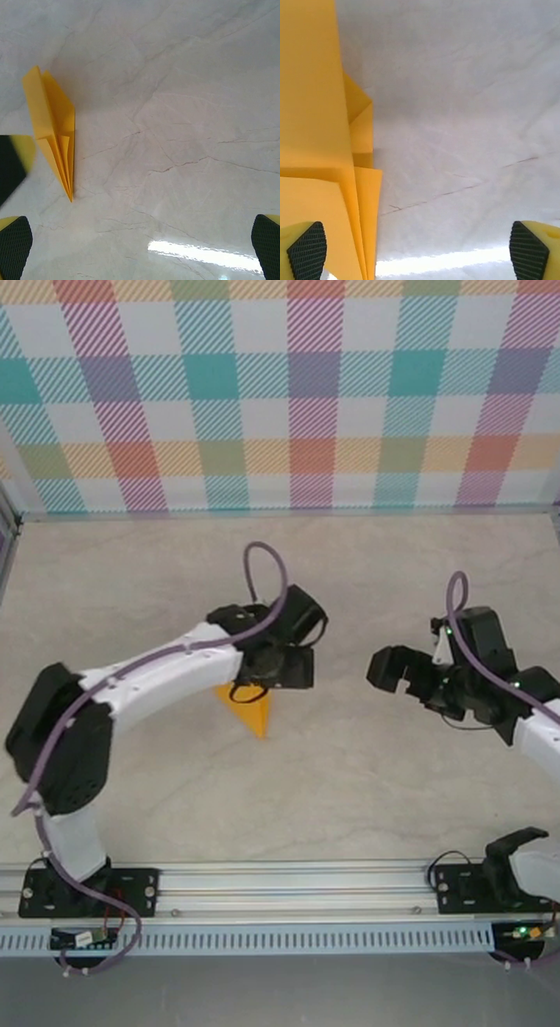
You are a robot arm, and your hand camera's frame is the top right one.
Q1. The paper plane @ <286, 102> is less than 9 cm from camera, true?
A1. No.

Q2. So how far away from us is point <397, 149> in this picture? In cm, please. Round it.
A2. Around 18 cm.

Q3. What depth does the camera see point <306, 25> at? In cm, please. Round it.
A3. Around 13 cm.

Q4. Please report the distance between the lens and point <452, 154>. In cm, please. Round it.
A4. Around 18 cm.

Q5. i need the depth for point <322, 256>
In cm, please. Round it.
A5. Around 9 cm.

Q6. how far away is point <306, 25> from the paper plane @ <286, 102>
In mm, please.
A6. Around 42 mm.

